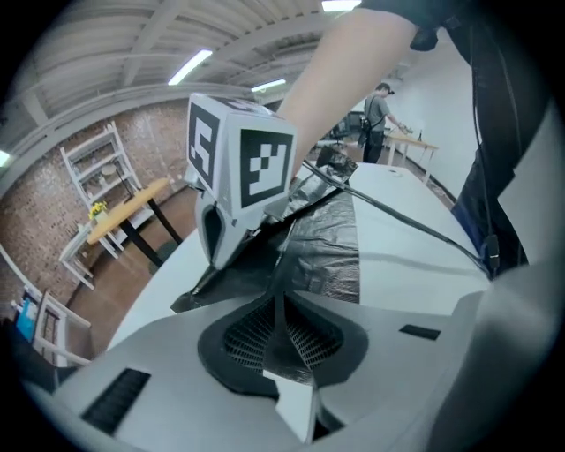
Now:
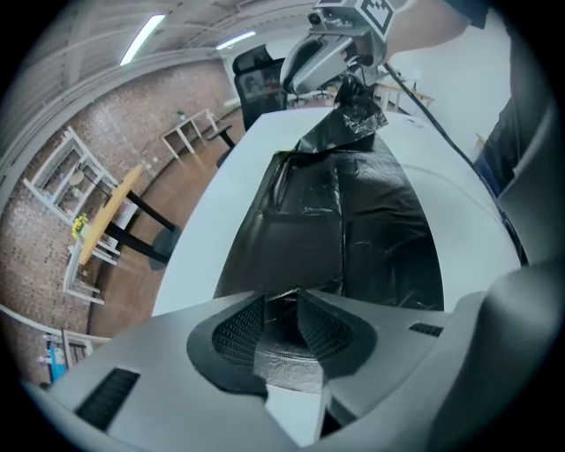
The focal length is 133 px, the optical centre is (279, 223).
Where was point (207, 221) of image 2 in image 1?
hidden
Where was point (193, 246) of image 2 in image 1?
[192, 246]
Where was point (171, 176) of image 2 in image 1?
[190, 195]
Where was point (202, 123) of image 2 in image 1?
hidden
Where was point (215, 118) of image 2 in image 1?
hidden
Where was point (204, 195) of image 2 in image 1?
hidden
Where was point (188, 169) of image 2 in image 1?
hidden
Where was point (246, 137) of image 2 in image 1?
hidden
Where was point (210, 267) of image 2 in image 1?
[198, 259]
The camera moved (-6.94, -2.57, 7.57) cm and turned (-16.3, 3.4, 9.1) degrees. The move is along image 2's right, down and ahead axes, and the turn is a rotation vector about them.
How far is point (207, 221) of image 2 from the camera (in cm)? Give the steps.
Same point in image 1: hidden, so can't triangulate
Estimated depth: about 18.3 cm
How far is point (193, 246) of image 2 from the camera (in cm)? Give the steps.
Same point in image 1: (192, 246)
Lens distortion: too large to triangulate
Estimated depth: about 16.5 cm
